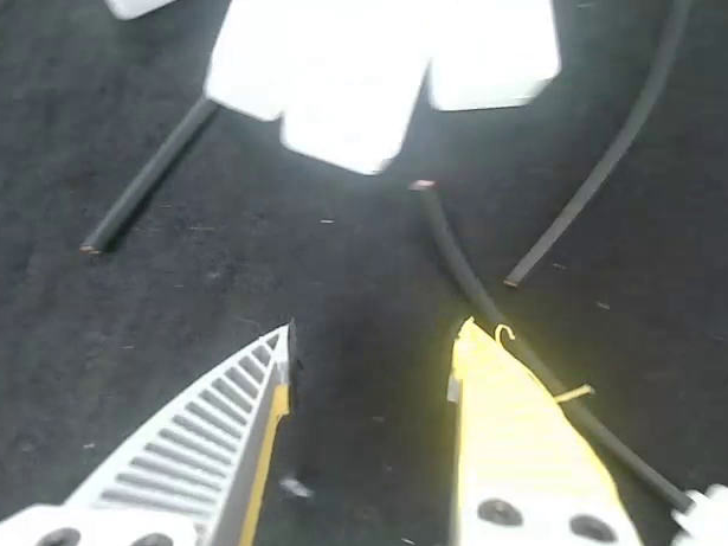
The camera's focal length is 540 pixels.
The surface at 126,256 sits 15.1 centimetres from the camera.
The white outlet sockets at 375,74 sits 14.0 centimetres from the camera.
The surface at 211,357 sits 15.2 centimetres from the camera.
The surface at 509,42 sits 14.7 centimetres from the camera.
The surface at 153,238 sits 15.2 centimetres from the camera.
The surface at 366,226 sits 16.0 centimetres from the camera.
